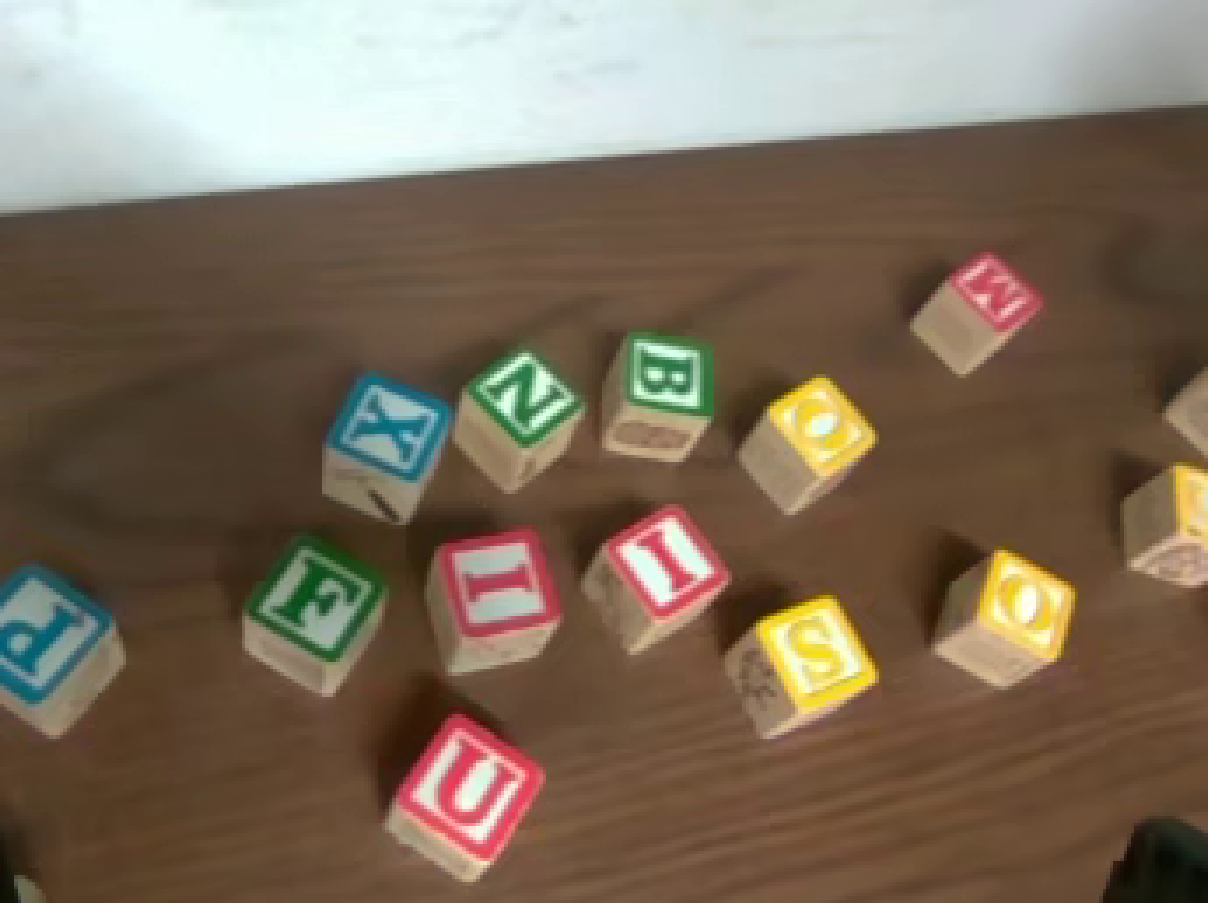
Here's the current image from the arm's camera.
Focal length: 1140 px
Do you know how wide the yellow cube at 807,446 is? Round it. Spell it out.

four centimetres

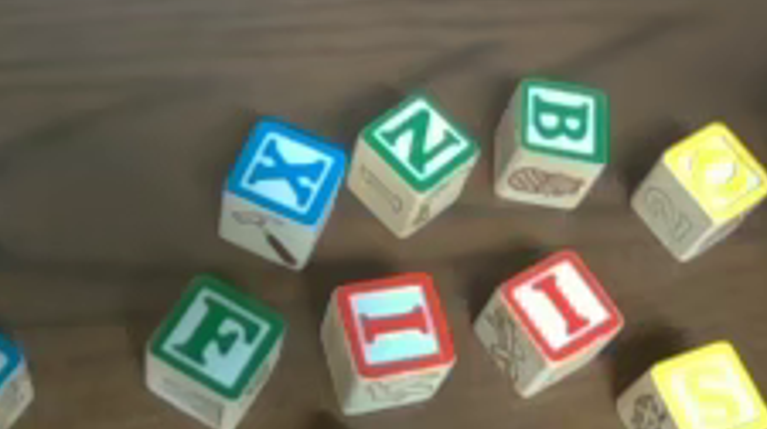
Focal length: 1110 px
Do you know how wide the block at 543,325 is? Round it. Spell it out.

four centimetres

